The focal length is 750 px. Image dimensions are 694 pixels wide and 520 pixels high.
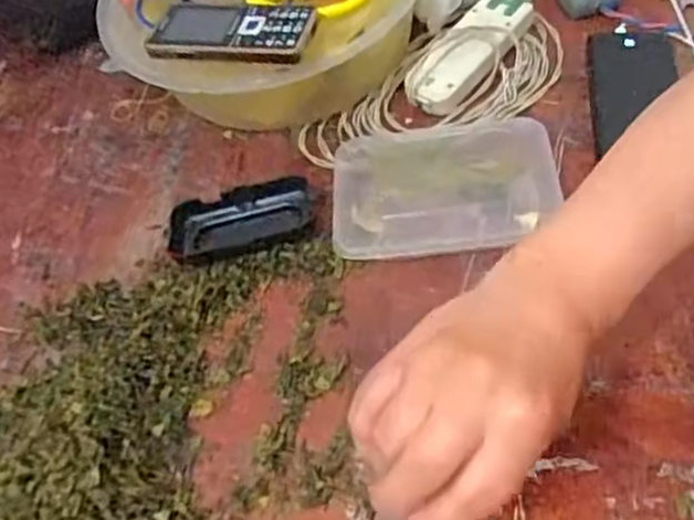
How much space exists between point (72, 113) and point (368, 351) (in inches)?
15.06

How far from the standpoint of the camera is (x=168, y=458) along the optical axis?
0.512 m

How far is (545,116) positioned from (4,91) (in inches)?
20.13

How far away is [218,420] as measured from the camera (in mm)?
527

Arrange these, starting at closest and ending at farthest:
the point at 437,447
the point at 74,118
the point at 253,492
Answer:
1. the point at 437,447
2. the point at 253,492
3. the point at 74,118

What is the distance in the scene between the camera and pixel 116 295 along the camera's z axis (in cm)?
58.7

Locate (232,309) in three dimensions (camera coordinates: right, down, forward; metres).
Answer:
(-0.078, 0.032, 0.564)

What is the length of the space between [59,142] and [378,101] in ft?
0.937

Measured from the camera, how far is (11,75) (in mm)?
767

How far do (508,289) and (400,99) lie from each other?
381mm

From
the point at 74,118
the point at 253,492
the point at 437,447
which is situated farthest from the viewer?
the point at 74,118

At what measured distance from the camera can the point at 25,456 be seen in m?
0.502

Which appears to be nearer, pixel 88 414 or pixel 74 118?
pixel 88 414

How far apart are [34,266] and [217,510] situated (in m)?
0.255

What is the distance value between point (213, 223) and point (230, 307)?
0.246 feet

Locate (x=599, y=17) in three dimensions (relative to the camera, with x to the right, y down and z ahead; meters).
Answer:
(0.231, -0.222, 0.639)

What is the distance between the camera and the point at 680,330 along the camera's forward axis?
1.604ft

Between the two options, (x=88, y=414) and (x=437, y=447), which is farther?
(x=88, y=414)

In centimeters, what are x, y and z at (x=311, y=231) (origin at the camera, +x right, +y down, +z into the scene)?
(-2.5, -2.5, 58.5)

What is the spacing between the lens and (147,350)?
0.541 meters

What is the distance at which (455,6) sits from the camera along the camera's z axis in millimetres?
638

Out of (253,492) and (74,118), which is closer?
(253,492)

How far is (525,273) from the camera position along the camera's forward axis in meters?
0.343
